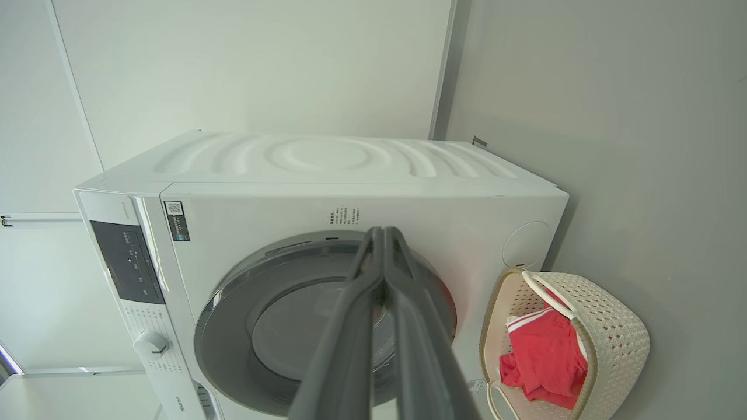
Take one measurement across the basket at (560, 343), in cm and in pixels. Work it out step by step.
True size ~ 27.0 cm
Opposite edges: (480, 343), (649, 343)
Apparent size = 649 - 480 = 169 px
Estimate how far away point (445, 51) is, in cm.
87.1
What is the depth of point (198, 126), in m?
0.874
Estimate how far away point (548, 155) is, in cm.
61.7
